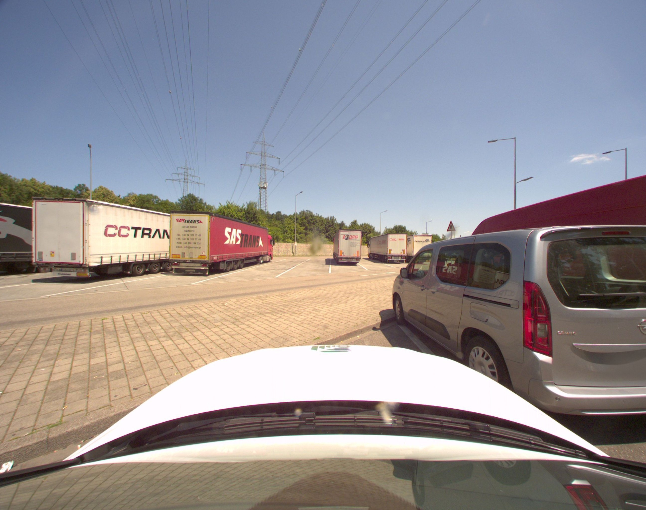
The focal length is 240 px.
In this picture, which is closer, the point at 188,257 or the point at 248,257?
the point at 188,257

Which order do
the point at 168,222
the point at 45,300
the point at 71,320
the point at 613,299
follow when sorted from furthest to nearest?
the point at 168,222
the point at 45,300
the point at 71,320
the point at 613,299

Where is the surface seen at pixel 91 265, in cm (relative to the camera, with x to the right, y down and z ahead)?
(-1143, 58, 1170)

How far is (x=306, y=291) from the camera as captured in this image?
8570 mm

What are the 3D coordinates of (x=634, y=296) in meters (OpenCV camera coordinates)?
(2.55, 0.35, 2.01)

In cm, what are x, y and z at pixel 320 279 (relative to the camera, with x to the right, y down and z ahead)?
(-40, 149, 1427)

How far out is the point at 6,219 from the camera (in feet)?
43.7

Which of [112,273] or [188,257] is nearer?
[112,273]

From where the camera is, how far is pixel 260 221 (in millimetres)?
46950

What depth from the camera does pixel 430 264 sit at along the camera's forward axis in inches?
148

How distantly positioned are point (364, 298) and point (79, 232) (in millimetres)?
13669

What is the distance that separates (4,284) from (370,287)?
16800 mm

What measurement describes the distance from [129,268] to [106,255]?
1.65 m

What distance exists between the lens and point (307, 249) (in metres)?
51.3

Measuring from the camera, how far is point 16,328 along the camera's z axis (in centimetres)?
492

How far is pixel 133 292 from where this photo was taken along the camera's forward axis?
9.72m

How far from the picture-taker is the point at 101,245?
12165 mm

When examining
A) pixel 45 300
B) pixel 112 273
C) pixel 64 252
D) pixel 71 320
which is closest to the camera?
pixel 71 320

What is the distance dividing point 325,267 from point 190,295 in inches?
649

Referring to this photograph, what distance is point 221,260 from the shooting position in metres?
16.8

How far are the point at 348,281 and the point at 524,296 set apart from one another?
419 inches

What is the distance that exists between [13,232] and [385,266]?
28010 mm

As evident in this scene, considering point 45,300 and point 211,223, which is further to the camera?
point 211,223
